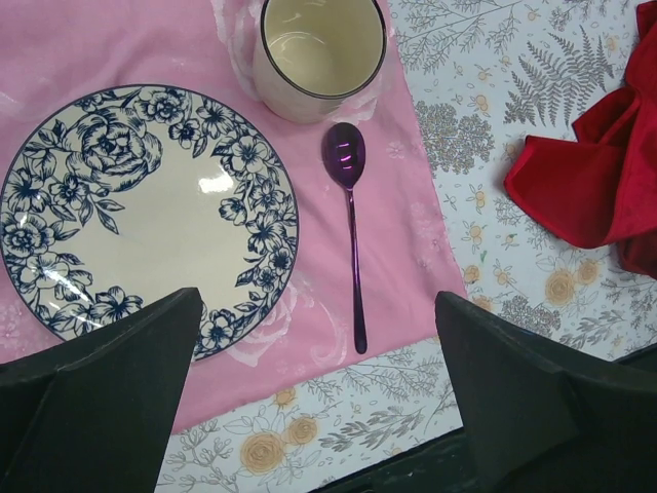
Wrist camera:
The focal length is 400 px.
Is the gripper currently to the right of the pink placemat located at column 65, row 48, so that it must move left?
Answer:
yes
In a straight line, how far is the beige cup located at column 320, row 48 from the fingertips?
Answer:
255mm.
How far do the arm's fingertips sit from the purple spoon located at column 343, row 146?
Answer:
I'd put it at 229mm.
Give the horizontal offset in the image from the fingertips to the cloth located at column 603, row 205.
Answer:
Something like 299mm right.
